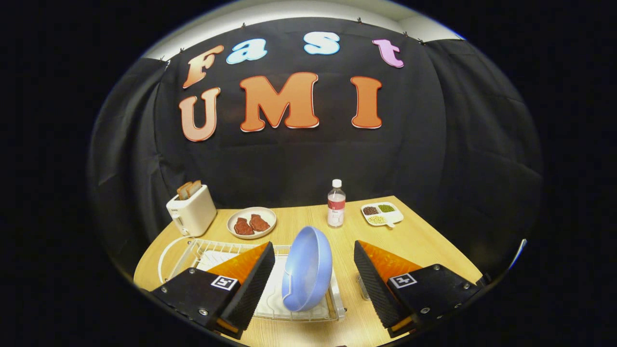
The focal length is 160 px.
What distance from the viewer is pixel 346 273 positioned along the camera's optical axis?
31.2 centimetres

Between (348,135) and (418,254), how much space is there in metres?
0.586

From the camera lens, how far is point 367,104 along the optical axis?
59.9 cm

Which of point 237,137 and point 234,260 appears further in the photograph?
point 237,137

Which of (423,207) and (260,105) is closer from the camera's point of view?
(260,105)

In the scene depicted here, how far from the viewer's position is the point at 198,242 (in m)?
0.331

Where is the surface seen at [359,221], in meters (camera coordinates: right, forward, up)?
(0.170, 0.542, -0.174)

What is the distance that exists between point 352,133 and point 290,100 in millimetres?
310

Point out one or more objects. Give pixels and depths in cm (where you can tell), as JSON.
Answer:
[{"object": "clear bottle", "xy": [335, 204]}, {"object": "white toaster", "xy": [192, 210], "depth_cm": 40.0}, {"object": "clear container", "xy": [362, 285]}, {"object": "white wire dish rack", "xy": [202, 250]}, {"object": "light blue plate", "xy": [308, 267]}]

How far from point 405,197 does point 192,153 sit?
45.66 inches

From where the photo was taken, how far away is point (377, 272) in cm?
8.0

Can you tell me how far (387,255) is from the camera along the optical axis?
101 millimetres

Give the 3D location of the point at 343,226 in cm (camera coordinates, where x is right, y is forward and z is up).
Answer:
(10.6, 52.0, -18.6)

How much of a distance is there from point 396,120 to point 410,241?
1.990 feet

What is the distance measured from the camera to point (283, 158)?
0.668 metres

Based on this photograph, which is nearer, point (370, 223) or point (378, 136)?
point (370, 223)

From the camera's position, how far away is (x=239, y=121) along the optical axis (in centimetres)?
58.9

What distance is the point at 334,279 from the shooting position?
0.929 ft
